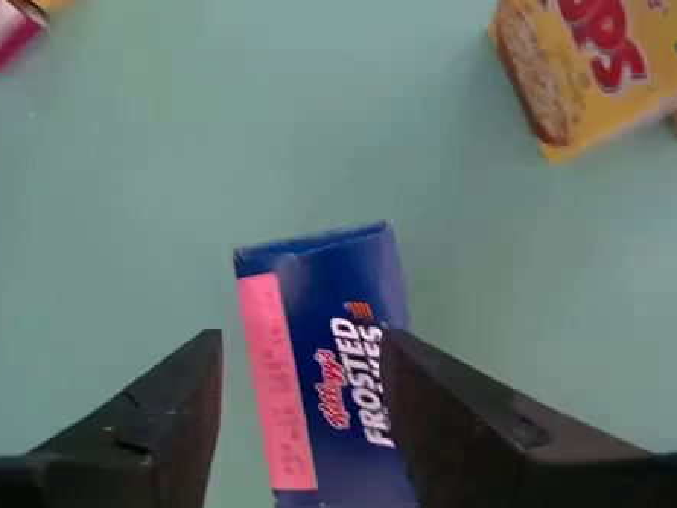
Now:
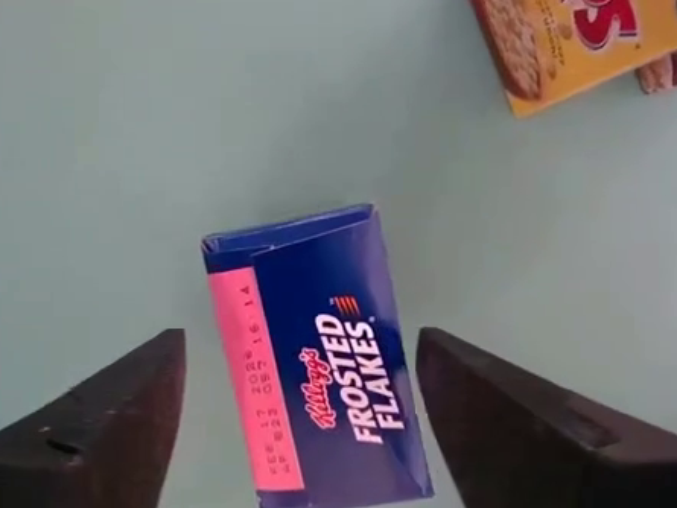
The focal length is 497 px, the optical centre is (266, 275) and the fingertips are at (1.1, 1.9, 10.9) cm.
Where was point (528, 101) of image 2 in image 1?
[556, 146]
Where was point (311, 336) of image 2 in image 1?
[326, 338]
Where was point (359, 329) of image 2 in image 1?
[372, 333]
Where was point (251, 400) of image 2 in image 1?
[270, 399]
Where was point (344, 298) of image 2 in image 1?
[358, 304]
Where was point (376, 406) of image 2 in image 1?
[386, 409]
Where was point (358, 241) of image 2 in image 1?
[371, 251]
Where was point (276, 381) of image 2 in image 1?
[294, 381]
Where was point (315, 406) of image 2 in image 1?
[329, 406]
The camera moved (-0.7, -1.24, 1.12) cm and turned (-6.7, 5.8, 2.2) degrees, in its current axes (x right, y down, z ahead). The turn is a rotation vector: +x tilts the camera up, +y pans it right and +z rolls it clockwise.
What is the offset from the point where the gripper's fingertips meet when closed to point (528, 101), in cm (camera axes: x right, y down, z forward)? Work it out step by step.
Same point in image 1: (556, 146)
Lens distortion: small
Corrected for the turn = (556, 146) rotated by (6.7, -5.8, -2.2) degrees = (496, 80)
Disparity in x = 496 - 528 = -32 px
Pixels from centre = 496 - 266 = 230 px
Depth = (focal length * move right - pixels from centre * move ahead) / disparity = (497 * (-0.7) - 230 * 1.12) / (-32) = (-347.9 - 257.6) / (-32) = -605.5 / (-32) = 18.9 cm
Right of the camera: about 10.1 cm
Down from the camera: about -6.7 cm
Offset = (right, down, depth) - fingertips = (10.1, -6.7, 18.9) - (1.1, 1.9, 10.9) = (9.0, -8.6, 8.0) cm
If I closed now, would that point be between the fingertips? no
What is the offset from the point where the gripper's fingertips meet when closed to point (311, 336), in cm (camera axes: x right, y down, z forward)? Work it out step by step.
Same point in image 1: (326, 338)
Lens distortion: small
Corrected for the turn = (326, 338) rotated by (6.7, -5.8, -2.2) degrees = (276, 278)
Disparity in y = 278 - 336 = -58 px
Pixels from centre = 278 - 275 = 3 px
Depth = (focal length * move down - pixels from centre * move ahead) / disparity = (497 * (-1.24) - 3 * 1.12) / (-58) = (-616.28 - 3.36) / (-58) = -619.64 / (-58) = 10.7 cm
Right of the camera = (x - centre x) * depth / focal length = (311 - 266) * 10.7 / 497 = 1.0 cm
Down from the camera = (y - centre y) * depth / focal length = (336 - 275) * 10.7 / 497 = 1.3 cm
Offset = (right, down, depth) - fingertips = (1.0, 1.3, 10.7) - (1.1, 1.9, 10.9) = (-0.1, -0.6, -0.2) cm
If I closed now, would that point be between the fingertips? yes
